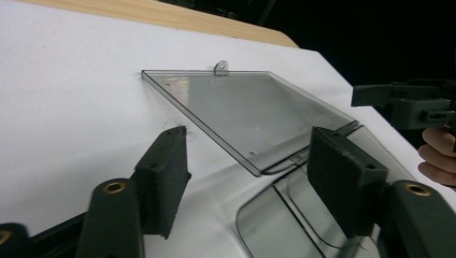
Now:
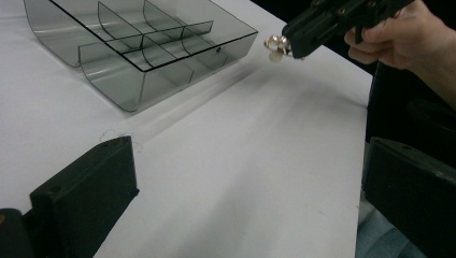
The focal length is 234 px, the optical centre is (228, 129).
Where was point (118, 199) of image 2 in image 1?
on the gripper
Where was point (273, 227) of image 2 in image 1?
out of view
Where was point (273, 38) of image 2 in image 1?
moved
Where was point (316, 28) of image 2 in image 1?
moved
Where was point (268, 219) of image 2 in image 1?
out of view
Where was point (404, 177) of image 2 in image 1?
on the gripper
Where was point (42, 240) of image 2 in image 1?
on the gripper
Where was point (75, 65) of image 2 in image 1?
out of view
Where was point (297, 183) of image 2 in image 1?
out of view
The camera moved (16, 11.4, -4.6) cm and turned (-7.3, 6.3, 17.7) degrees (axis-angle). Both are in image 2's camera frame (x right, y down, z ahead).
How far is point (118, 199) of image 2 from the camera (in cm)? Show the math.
In image 1: it moves with the camera, so can't triangulate
Estimated depth ≈ 8.0 cm
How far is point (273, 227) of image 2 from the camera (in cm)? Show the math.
In image 1: out of view, so can't triangulate
Estimated depth ≈ 16.1 cm
